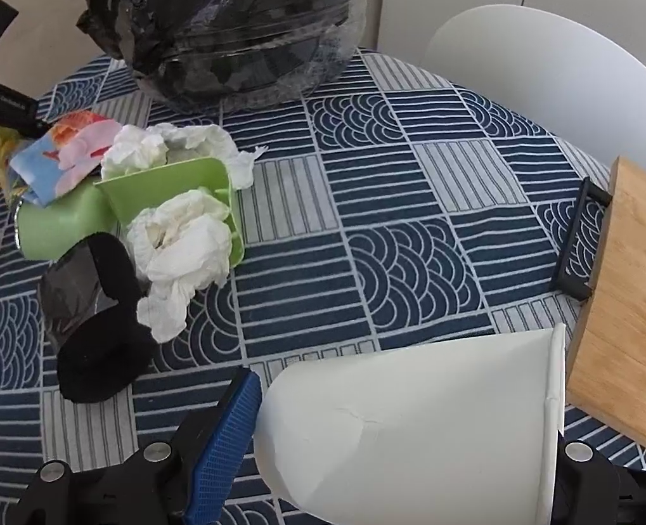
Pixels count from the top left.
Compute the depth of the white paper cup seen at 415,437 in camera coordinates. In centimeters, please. 8.8
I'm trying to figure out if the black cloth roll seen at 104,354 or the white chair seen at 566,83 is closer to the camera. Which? black cloth roll
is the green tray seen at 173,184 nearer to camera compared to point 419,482 no
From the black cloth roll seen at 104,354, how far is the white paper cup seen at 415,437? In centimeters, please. 15.6
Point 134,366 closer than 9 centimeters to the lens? no
